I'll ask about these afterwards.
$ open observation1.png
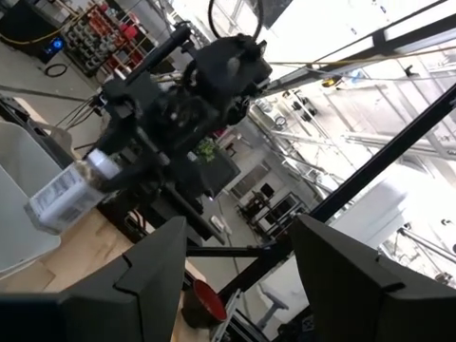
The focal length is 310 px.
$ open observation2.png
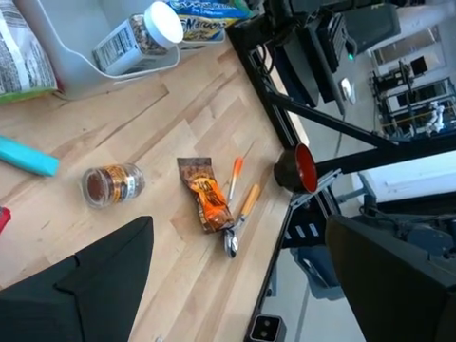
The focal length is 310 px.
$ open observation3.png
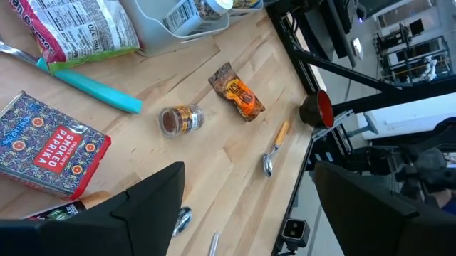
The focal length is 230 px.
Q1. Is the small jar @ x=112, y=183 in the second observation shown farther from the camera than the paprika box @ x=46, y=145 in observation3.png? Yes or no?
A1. yes

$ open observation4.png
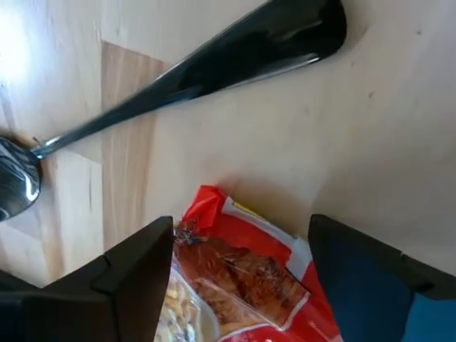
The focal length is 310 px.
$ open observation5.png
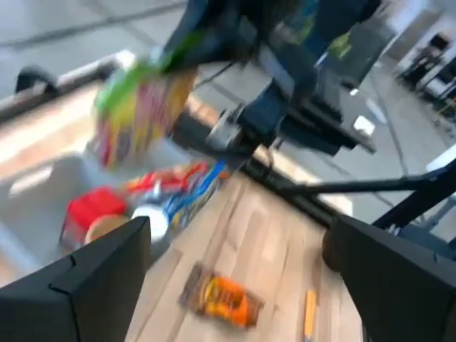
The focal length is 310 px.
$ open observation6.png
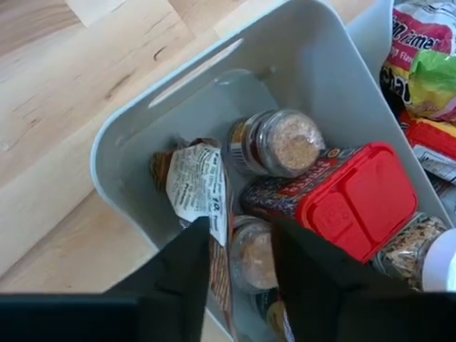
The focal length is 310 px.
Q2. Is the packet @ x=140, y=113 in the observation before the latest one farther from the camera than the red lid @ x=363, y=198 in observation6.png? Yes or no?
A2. yes

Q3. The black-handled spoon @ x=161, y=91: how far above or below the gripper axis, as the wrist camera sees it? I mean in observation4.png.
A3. 0.05 m up

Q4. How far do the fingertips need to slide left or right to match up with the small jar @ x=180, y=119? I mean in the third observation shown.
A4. 0.08 m left

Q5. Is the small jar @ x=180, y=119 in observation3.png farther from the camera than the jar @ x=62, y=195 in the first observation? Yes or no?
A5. no

